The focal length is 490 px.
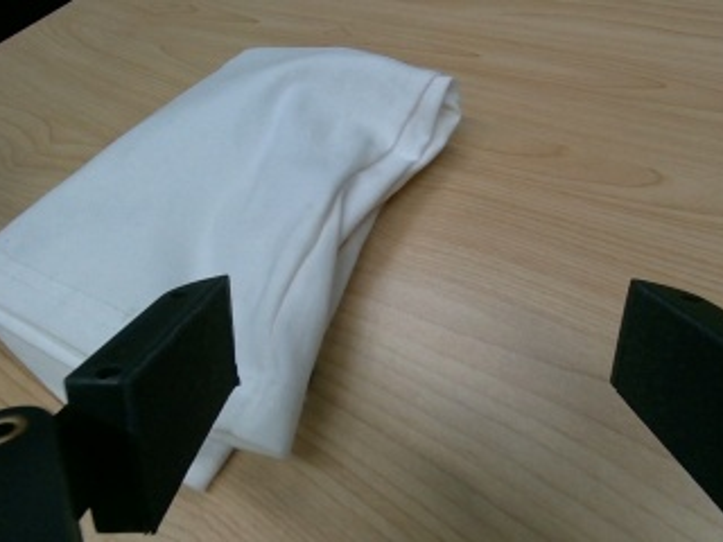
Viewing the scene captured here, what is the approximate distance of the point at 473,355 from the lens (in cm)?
16.8

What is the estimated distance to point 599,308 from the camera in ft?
0.552

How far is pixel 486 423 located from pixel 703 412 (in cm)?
8.5

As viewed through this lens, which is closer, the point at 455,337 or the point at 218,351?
the point at 218,351

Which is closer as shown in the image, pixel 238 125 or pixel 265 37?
pixel 238 125

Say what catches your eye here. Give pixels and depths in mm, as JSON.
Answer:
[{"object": "cloth", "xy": [227, 193], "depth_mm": 209}]

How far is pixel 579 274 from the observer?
178 millimetres

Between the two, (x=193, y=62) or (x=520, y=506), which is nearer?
(x=520, y=506)

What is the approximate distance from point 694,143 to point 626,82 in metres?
0.053

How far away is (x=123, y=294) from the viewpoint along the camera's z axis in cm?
18.3

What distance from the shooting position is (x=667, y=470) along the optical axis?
0.441 ft

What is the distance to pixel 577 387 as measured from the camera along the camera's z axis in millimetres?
154

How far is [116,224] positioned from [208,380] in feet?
0.482

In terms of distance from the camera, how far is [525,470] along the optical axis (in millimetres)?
143

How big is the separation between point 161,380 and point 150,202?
0.159m

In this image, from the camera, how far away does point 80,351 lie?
0.173 meters

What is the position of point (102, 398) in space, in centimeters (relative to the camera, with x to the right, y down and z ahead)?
(-3.3, 1.6, 6.4)

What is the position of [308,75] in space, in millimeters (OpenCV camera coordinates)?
(-24, -90, 226)
